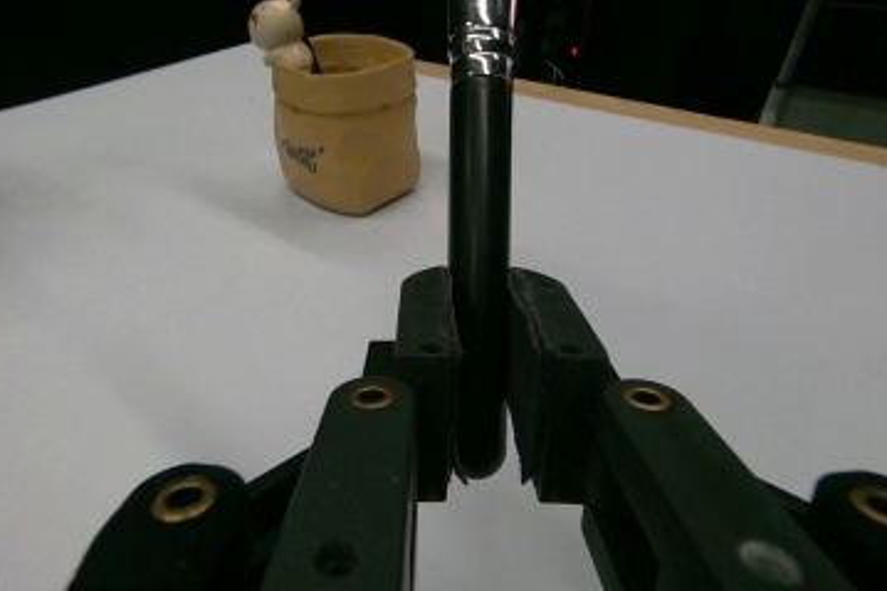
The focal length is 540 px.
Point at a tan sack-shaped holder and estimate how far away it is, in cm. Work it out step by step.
Position in the image: (347, 137)
Edge pixels: (275, 128), (413, 121)
Size in pixels = √((413 − 275)² + (128 − 121)²) = 138 px
Real size ≈ 7.5 cm
Depth = focal length × real size ÷ size in pixels = 540 × 7.5 ÷ 138 = 29.3 cm
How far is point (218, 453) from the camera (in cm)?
17.7
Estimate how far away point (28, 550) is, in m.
0.153
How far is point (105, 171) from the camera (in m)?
0.352
